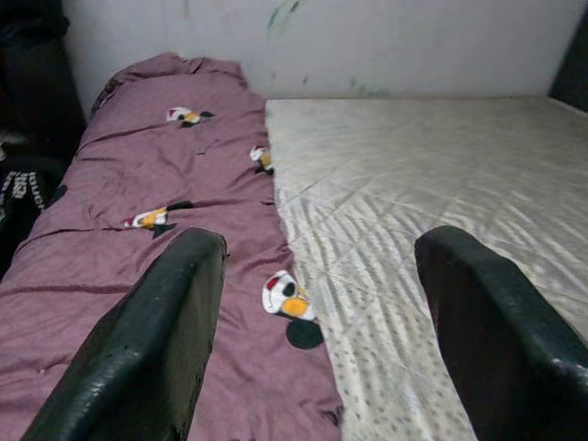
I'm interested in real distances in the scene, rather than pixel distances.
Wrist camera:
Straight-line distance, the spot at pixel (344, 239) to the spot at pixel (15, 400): 0.52 m.
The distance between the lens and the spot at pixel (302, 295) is 0.55 m.
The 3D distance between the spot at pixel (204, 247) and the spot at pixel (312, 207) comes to 0.70 m.
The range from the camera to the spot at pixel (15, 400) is 0.41 m.
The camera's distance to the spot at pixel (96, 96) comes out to 1.24 m.
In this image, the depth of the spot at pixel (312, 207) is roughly 0.78 m.
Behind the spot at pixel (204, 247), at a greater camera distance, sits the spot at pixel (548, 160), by 0.94 m.
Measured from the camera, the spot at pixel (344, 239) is 0.70 m away.
